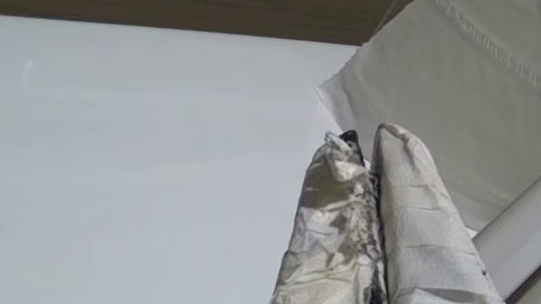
**Question:** nearer the camera? the cistern at (66, 199) or the toilet roll at (518, 58)
Tell me briefly.
**Answer:** The cistern is nearer the lens.

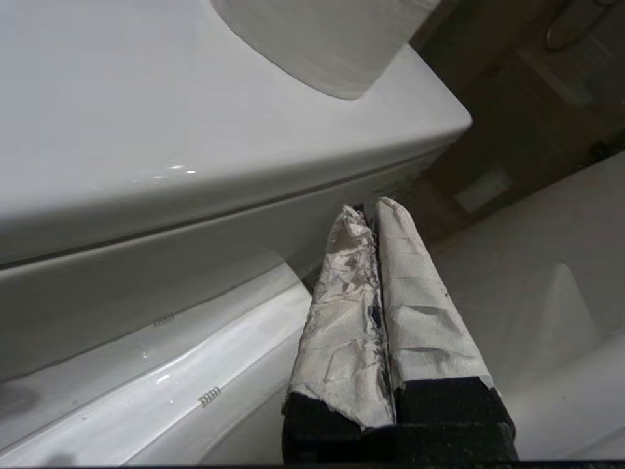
**Question:** nearer the camera? the surface at (331, 70) or the surface at (141, 131)
Tell me briefly.
**Answer:** The surface at (141, 131) is nearer the lens.

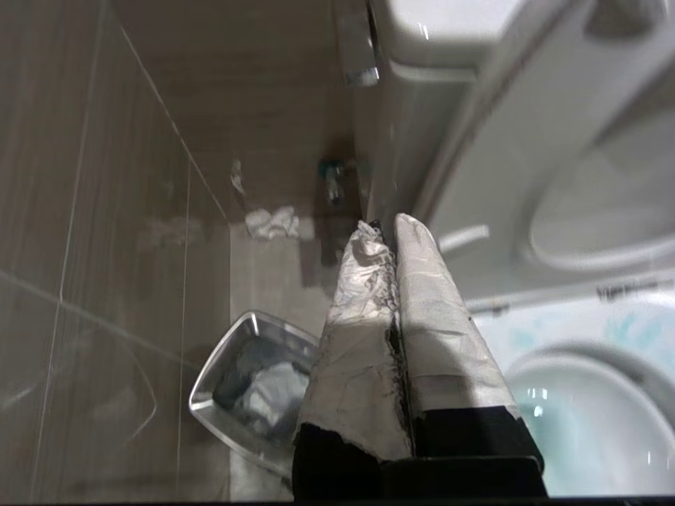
**Question:** nearer the camera? the toilet bowl at (641, 365) or the waste bin at (233, 393)
Tell me briefly.
**Answer:** The toilet bowl is nearer the lens.

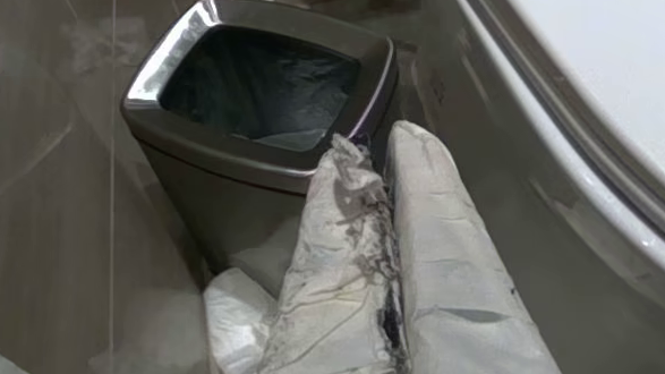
**Question:** nearer the camera? the surface at (62, 65) or the steel bin at (263, 95)
Tell me briefly.
**Answer:** The surface at (62, 65) is nearer the lens.

